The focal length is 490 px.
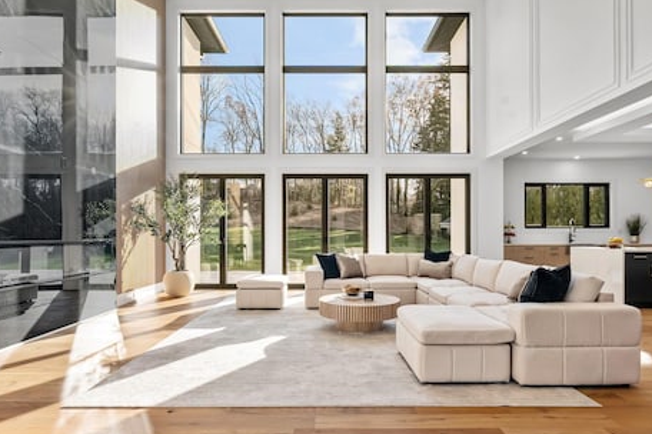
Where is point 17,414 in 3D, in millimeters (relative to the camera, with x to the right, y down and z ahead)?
(-1931, 1242, 3009)

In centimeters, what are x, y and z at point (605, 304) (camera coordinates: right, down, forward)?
(211, 67, 366)

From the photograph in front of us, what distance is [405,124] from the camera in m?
9.62

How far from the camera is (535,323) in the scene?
351 cm

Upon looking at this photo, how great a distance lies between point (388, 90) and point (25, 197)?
6.71m

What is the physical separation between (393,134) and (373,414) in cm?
728

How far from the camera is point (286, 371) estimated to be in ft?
12.6

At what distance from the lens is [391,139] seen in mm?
9584

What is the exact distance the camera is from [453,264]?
7379mm

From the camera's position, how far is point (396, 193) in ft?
31.3

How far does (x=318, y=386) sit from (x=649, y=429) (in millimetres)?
2056

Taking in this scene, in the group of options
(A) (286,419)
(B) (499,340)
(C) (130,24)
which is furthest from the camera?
(C) (130,24)

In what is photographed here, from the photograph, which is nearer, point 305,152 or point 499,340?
point 499,340

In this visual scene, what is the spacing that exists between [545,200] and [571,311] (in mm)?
7853

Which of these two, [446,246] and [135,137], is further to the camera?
[446,246]

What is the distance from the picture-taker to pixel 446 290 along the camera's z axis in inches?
232

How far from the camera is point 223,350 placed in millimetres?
4510

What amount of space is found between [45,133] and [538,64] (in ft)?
20.7

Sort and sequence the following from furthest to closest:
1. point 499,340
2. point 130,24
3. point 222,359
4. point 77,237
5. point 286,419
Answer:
1. point 130,24
2. point 77,237
3. point 222,359
4. point 499,340
5. point 286,419

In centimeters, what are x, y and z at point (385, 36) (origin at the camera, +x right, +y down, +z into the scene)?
(115, -350, 954)

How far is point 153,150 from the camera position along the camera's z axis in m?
8.75

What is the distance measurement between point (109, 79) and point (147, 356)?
4400 mm

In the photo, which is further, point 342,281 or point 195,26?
point 195,26
